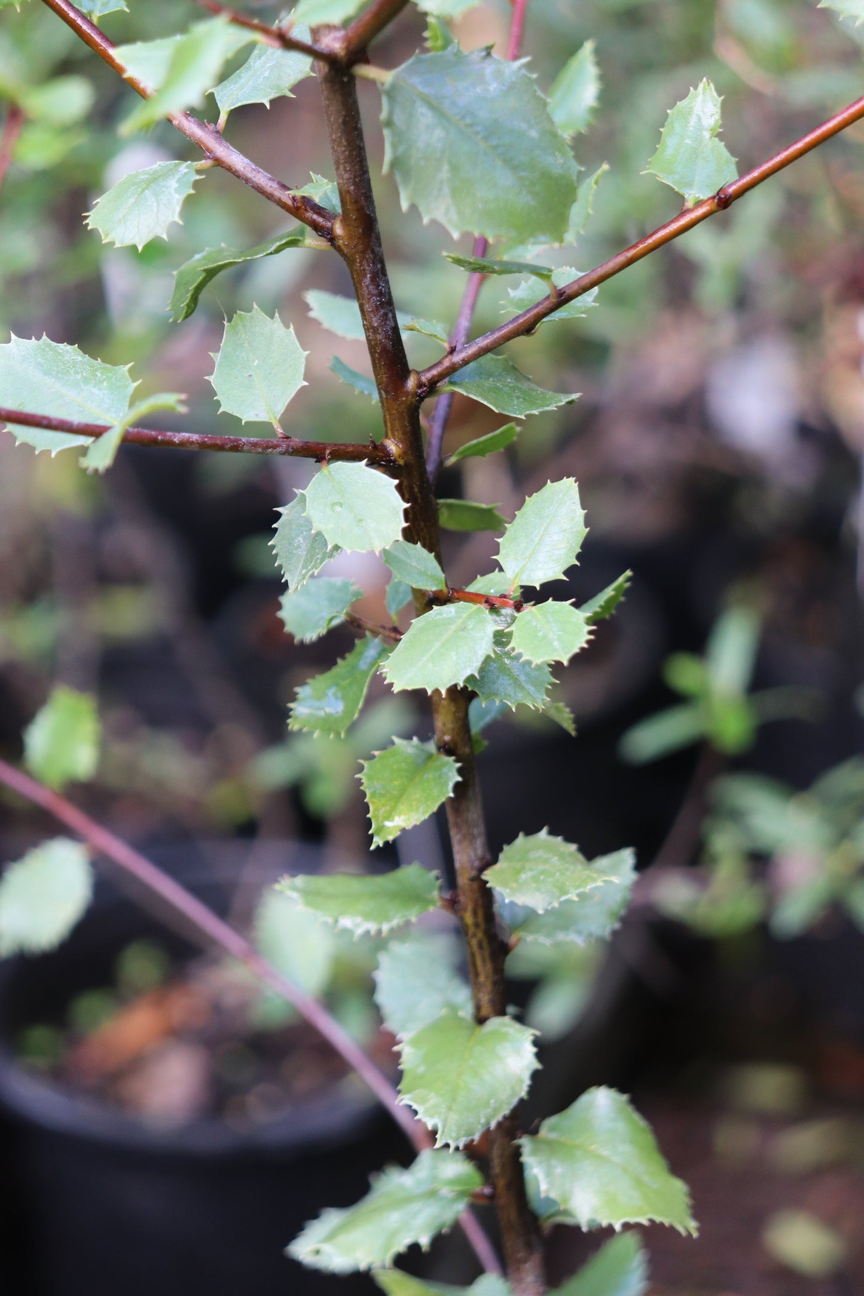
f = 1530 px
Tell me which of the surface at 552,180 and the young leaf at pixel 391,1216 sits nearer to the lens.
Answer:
The surface at 552,180.
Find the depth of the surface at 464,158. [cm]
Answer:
19.2 cm.
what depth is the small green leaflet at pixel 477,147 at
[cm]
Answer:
19.2 cm.
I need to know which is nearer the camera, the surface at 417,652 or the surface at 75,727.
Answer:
The surface at 417,652.
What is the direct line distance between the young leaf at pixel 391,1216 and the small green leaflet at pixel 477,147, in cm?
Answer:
17.9 cm.
